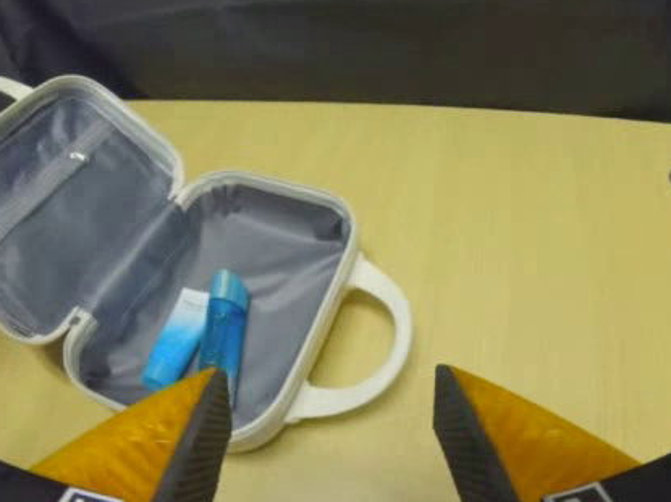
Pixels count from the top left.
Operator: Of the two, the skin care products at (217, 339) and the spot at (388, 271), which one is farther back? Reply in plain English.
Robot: The spot at (388, 271) sits farther back.
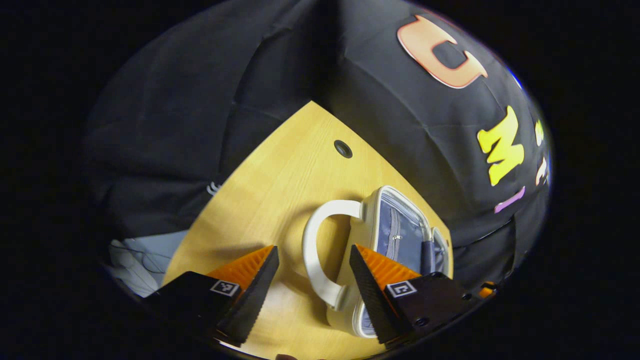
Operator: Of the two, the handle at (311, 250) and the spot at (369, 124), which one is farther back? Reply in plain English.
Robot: The spot at (369, 124) sits farther back.
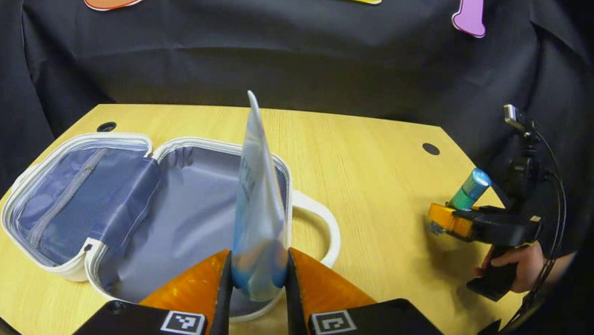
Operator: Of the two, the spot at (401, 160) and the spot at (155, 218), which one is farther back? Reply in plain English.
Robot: The spot at (401, 160) sits farther back.
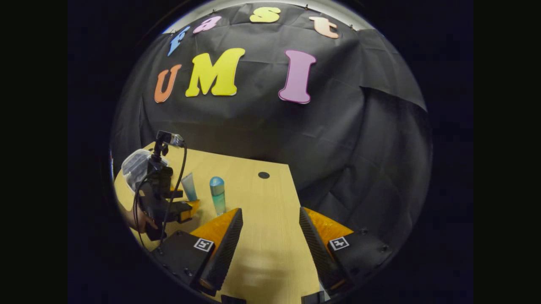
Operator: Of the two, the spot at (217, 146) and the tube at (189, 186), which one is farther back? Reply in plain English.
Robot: The spot at (217, 146) sits farther back.
